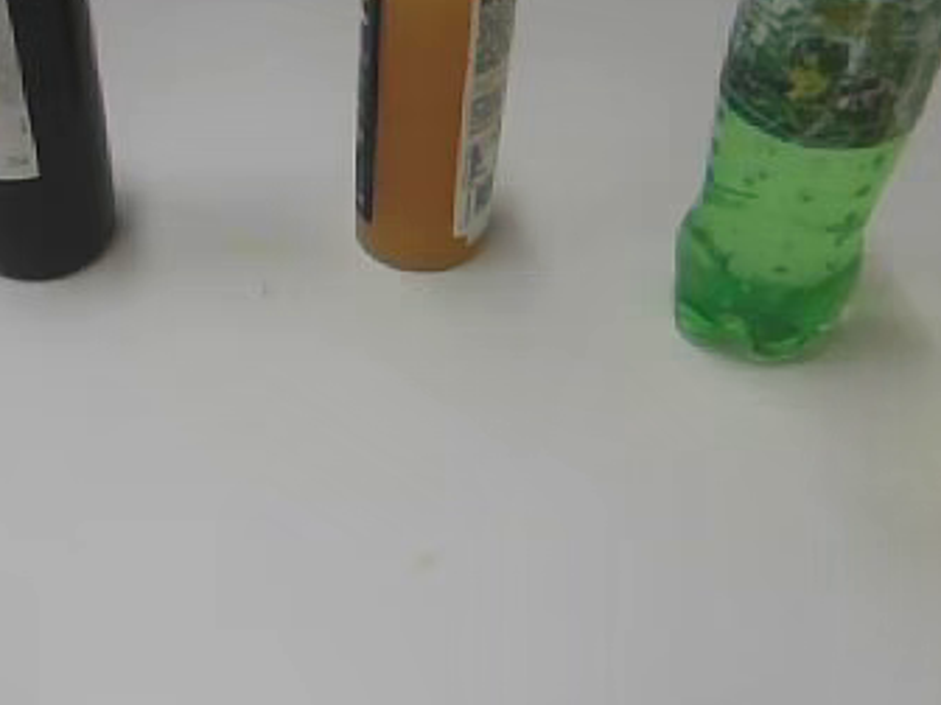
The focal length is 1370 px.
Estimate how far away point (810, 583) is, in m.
0.408
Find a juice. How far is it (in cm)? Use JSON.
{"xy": [435, 60], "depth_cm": 44.5}
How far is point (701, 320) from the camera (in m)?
0.467
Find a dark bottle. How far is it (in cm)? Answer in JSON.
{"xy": [1, 54], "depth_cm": 44.2}
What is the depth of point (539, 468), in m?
0.444
